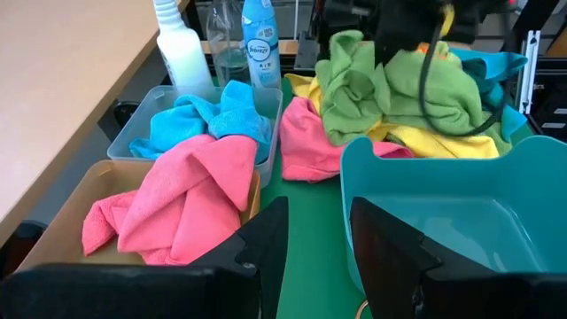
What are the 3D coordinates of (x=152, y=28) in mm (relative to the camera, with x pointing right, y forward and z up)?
(-396, 845, 397)

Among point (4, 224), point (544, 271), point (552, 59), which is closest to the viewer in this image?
point (544, 271)

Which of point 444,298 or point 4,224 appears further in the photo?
point 4,224

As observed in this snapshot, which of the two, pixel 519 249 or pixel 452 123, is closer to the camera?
pixel 519 249

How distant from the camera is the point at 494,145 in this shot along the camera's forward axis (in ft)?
1.422

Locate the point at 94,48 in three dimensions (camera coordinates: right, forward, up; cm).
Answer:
(-52.9, 78.3, 31.5)

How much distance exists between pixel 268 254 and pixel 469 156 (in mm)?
471

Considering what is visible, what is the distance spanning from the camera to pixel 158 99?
21.71 inches

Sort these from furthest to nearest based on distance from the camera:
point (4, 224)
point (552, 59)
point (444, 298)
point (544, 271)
point (552, 59)
point (4, 224)
point (544, 271)
point (444, 298)

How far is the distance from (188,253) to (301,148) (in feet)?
0.748

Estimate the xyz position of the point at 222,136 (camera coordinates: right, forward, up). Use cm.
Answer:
(-8.5, 38.7, 3.6)

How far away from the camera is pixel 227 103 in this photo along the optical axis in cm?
44.5

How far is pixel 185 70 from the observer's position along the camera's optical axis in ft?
1.770

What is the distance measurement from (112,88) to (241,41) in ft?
1.134

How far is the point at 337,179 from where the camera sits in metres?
0.462

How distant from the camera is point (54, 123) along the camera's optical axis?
0.572 meters

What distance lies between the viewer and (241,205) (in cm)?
38.3

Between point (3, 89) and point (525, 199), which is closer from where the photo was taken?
point (525, 199)

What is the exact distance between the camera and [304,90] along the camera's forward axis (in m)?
0.553

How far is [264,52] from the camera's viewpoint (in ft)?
1.638

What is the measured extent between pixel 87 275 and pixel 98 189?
0.466 meters

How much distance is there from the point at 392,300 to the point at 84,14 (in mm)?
1243

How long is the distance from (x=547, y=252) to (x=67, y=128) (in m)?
0.806
